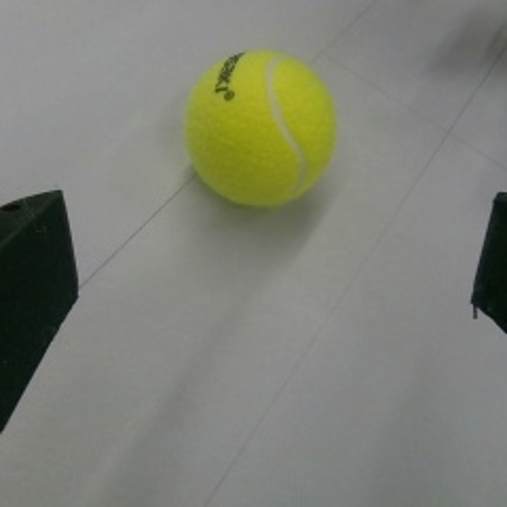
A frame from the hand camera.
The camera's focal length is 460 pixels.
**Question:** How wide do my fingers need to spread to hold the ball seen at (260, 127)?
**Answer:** Approximately 6.2cm.

